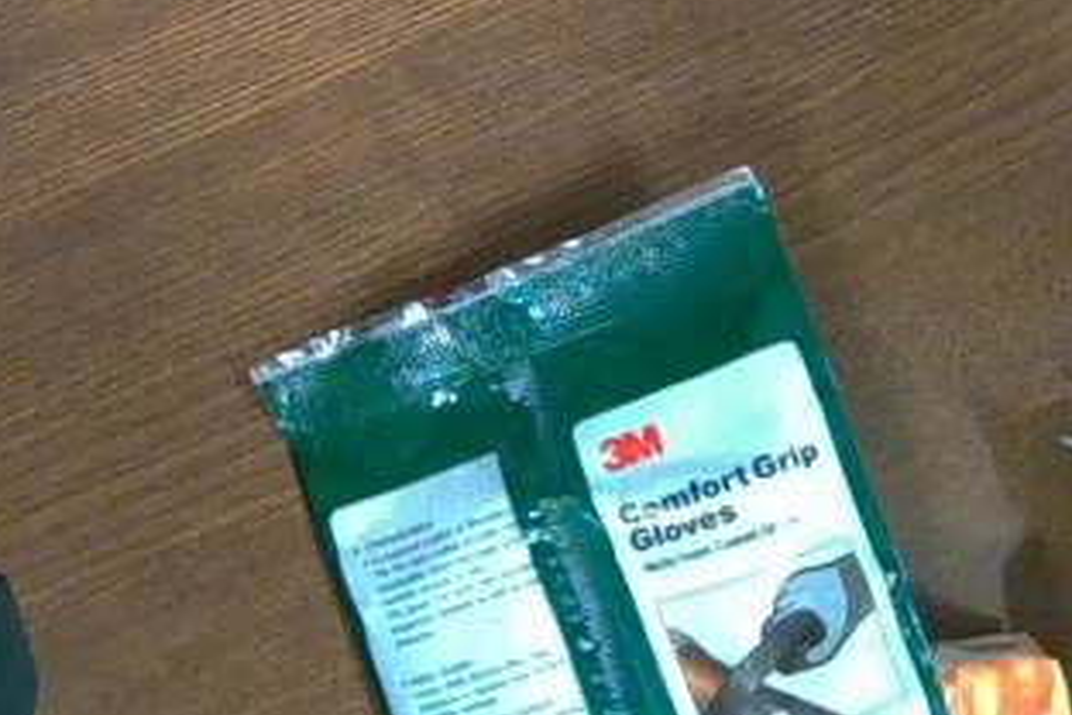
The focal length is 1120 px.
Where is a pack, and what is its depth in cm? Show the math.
Location: (620, 572)
Edge pixels: (379, 690), (875, 504)
Span in the image = sqrt((875 - 379)**2 + (690 - 504)**2) = 530 px
Real span ~ 13.3 cm
Depth = focal length * real span / span in the image = 1120 * 13.3 / 530 = 28.1 cm
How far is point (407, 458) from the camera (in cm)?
28.6
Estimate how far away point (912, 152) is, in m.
0.314
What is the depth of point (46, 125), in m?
0.315
